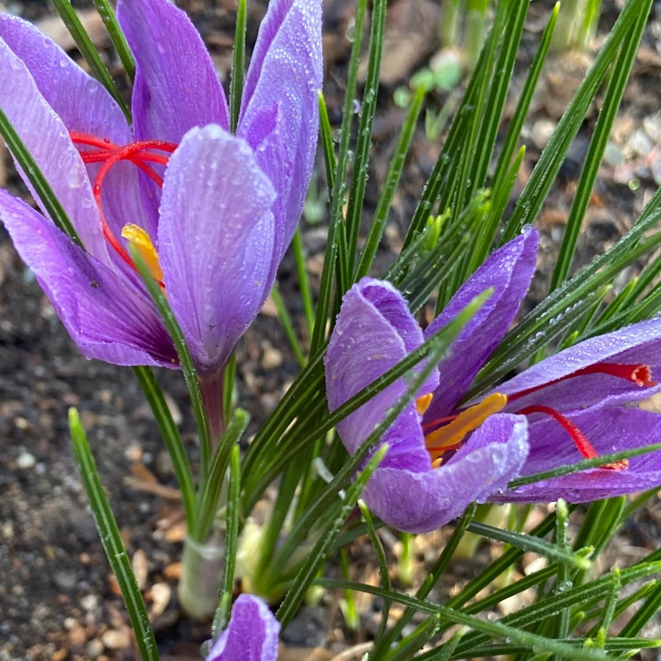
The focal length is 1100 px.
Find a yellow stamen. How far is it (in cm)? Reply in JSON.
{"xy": [463, 424], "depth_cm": 18.7}
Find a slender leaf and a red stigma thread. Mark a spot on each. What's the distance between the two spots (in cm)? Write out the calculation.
Slender leaf: pixel (182, 358), depth: about 16.4 cm
Red stigma thread: pixel (114, 157), depth: about 18.0 cm
Difference across the image: about 3.5 cm
Depth difference = 18.0 - 16.4 = 1.6 cm
Total distance = sqrt(difference across the image^2 + depth difference^2) = sqrt(3.5^2 + 1.6^2) = 3.8 cm
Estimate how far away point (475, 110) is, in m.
0.195
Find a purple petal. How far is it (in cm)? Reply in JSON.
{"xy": [214, 240], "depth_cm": 15.8}
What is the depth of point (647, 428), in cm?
18.3
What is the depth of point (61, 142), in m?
0.169
